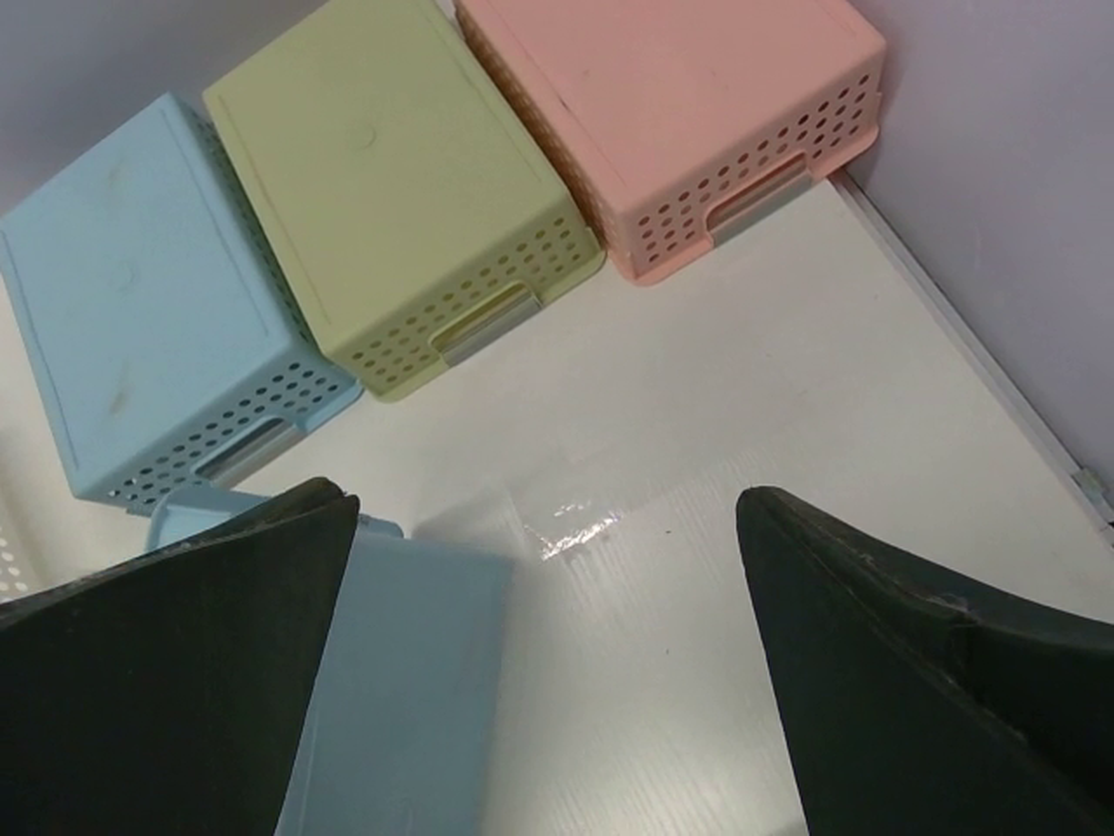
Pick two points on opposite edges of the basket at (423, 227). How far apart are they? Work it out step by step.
Actual span ~ 28.5 cm
Edge pixels: (287, 33), (491, 340)
Span in the image = sqrt((491 - 287)**2 + (340 - 33)**2) = 369 px
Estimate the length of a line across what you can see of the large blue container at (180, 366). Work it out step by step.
Actual span ~ 28.2 cm
Edge pixels: (62, 171), (238, 478)
Span in the image = sqrt((238 - 62)**2 + (478 - 171)**2) = 354 px
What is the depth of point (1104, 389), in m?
0.41
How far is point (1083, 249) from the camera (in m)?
0.36
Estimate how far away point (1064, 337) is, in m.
0.41
